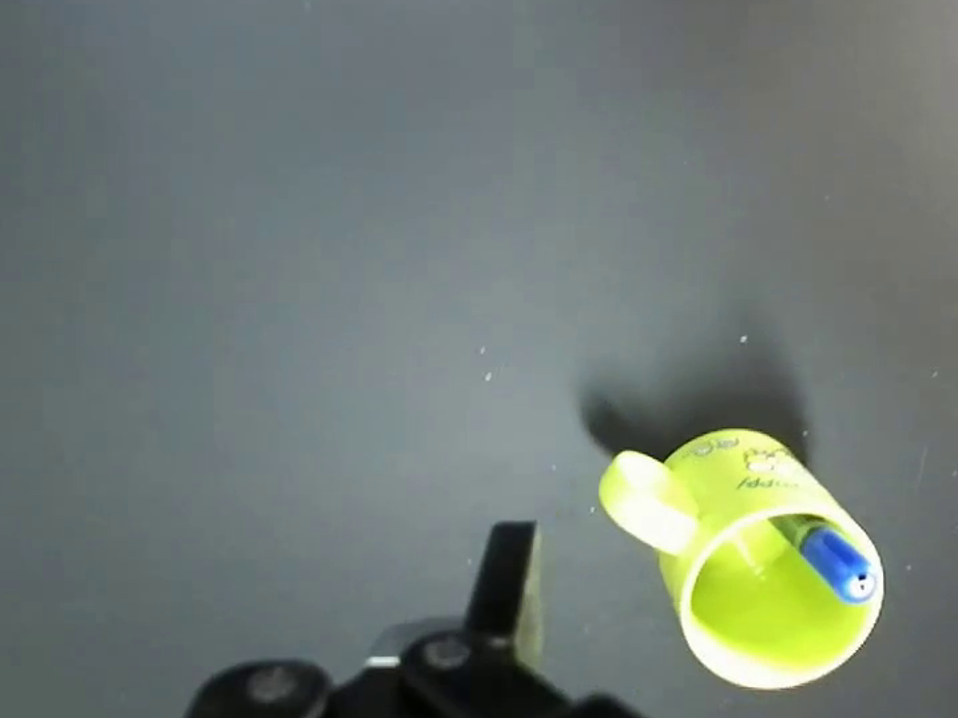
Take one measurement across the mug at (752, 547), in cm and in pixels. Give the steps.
Actual span ~ 12.1 cm
Edges: (688, 443), (828, 672)
Span in pixels = sqrt((828 - 688)**2 + (672 - 443)**2) = 268 px
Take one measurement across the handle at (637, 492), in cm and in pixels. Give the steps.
Actual span ~ 4.7 cm
Edges: (606, 469), (694, 535)
Span in pixels = sqrt((694 - 606)**2 + (535 - 469)**2) = 110 px
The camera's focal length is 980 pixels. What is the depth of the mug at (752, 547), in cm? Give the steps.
Depth = focal length * actual span / span in pixels = 980 * 12.1 / 268 = 44.2 cm
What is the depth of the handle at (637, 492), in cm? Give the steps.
Depth = focal length * actual span / span in pixels = 980 * 4.7 / 110 = 41.9 cm
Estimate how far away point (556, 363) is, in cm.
45.0
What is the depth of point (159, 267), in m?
0.41
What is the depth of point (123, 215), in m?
0.40
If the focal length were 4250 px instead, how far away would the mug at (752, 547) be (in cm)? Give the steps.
Depth = focal length * actual span / span in pixels = 4250 * 12.1 / 268 = 191.9 cm
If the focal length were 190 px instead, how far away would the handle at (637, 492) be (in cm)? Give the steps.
Depth = focal length * actual span / span in pixels = 190 * 4.7 / 110 = 8.1 cm
